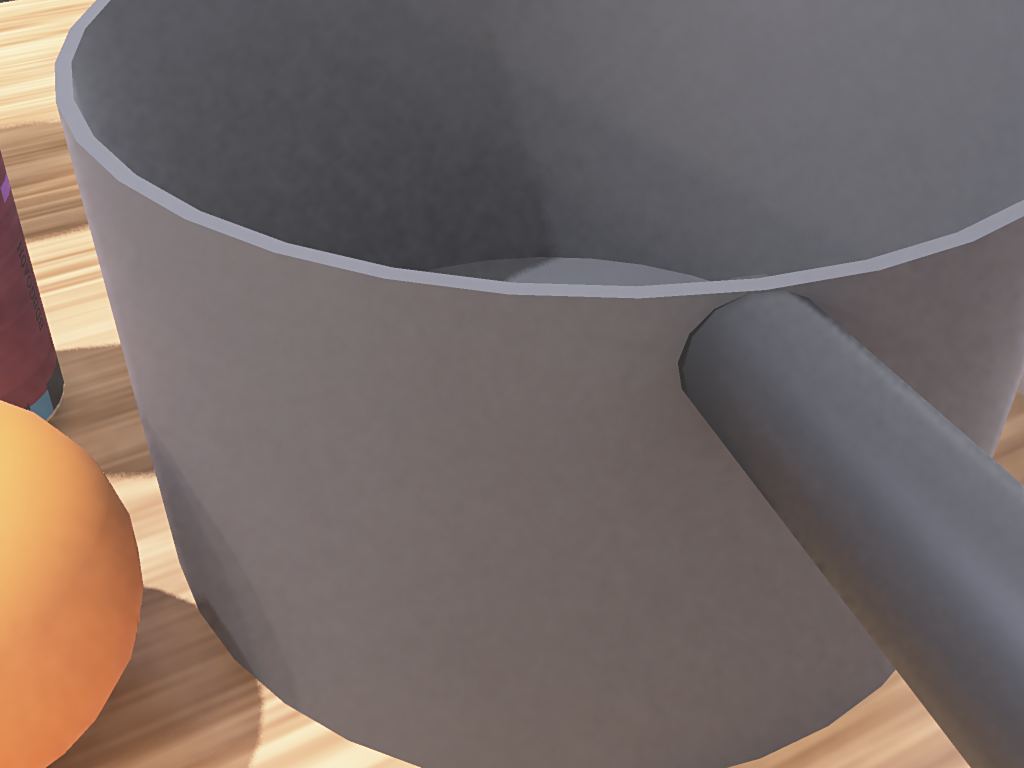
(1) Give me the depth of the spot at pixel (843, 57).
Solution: 31.1 cm
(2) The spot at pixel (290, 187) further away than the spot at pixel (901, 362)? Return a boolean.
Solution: True
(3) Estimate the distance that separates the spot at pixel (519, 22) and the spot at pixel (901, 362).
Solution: 19.2 cm
